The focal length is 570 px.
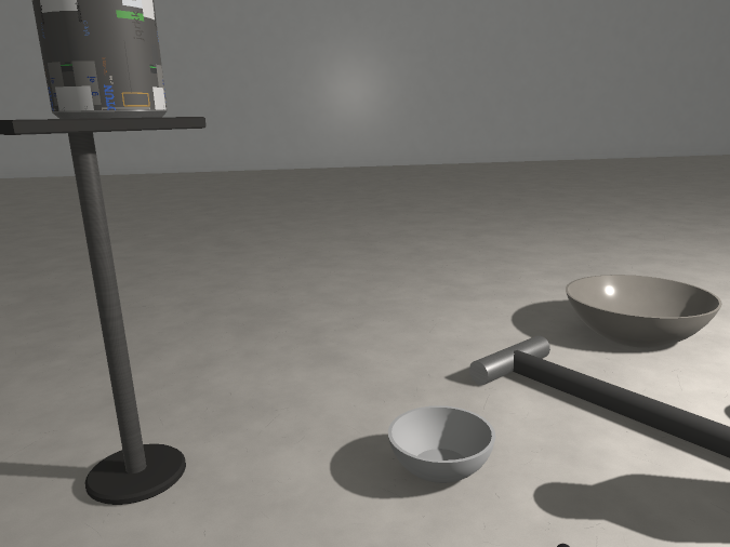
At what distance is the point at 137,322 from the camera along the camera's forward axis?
2.743 feet

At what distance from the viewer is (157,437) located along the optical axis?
0.531m

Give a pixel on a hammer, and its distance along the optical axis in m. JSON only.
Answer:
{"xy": [624, 402], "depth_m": 0.524}

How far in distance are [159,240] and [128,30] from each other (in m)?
1.076

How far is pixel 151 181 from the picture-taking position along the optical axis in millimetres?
2734

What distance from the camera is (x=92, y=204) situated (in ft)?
1.337

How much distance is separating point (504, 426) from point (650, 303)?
1.236 ft

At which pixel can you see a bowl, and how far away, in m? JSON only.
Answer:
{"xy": [641, 303], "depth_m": 0.782}

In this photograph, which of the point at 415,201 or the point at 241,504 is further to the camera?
the point at 415,201

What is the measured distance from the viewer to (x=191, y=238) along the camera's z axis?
1.413 meters

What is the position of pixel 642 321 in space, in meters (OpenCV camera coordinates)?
(0.316, 0.055, 0.639)

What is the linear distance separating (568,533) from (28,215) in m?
1.884

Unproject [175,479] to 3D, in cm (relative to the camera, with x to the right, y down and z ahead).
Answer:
(-15.1, 16.5, 46.0)

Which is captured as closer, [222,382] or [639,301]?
[222,382]

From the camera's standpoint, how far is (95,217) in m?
0.410

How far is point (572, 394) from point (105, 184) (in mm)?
2541

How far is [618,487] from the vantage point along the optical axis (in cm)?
43.5

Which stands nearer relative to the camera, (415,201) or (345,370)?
(345,370)

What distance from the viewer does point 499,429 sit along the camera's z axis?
522mm
